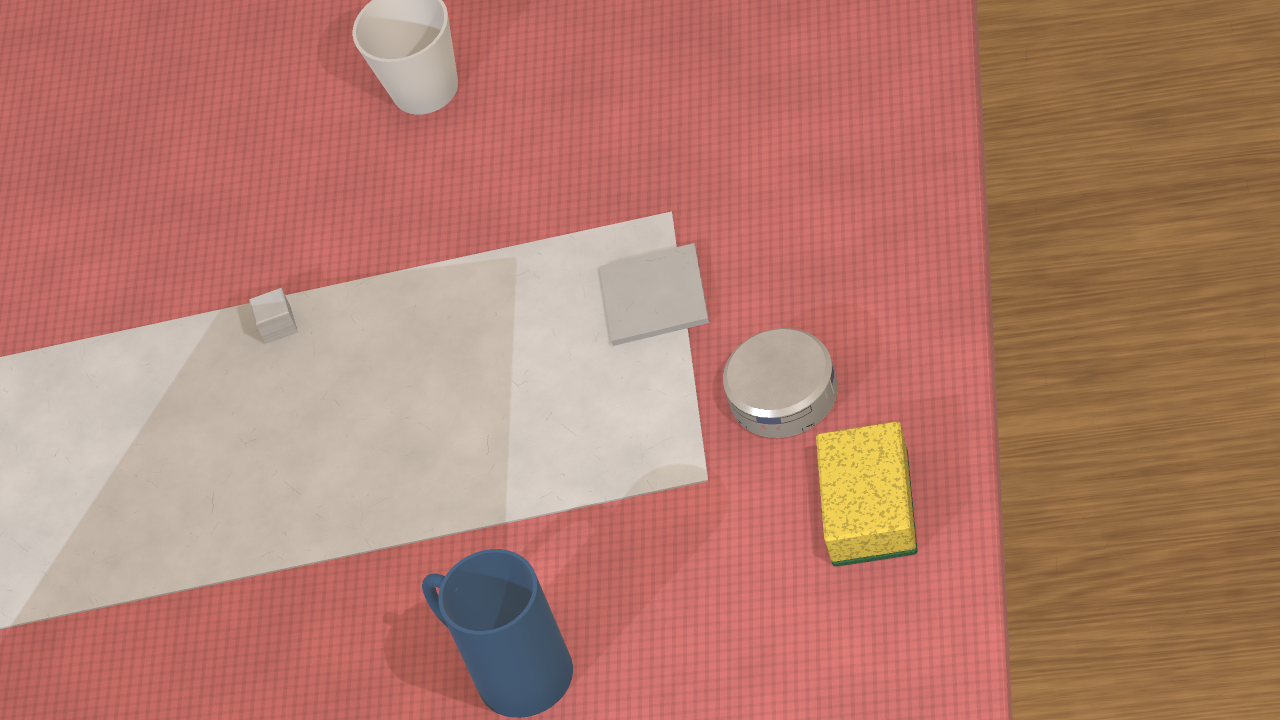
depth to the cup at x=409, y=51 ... 3.32 meters
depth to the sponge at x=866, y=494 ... 2.93 meters
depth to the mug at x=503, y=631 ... 2.83 meters
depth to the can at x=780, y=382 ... 3.01 meters
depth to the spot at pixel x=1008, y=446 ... 3.71 meters
